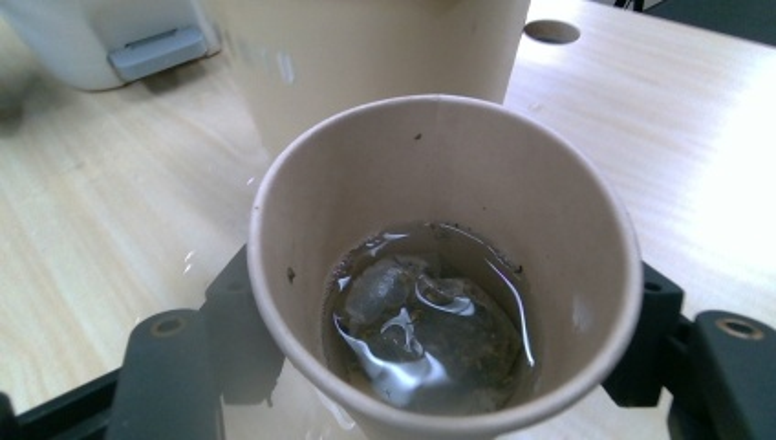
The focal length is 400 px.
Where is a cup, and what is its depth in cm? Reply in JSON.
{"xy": [432, 158], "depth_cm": 11.2}
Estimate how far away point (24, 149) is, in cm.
27.9
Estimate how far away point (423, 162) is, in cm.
11.4
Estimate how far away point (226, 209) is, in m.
0.234
